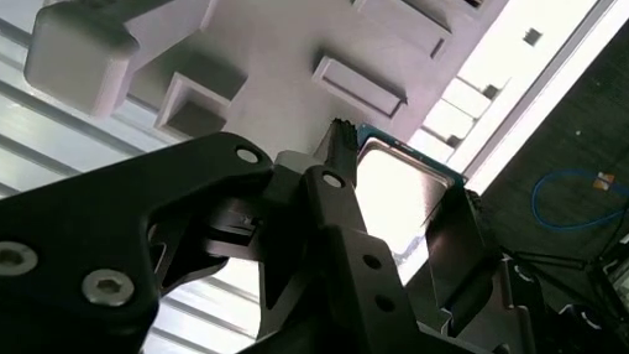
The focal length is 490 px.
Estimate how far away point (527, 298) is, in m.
0.108
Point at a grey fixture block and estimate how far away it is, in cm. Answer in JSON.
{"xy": [376, 4], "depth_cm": 26.7}
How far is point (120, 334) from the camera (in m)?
0.062
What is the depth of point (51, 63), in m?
0.157
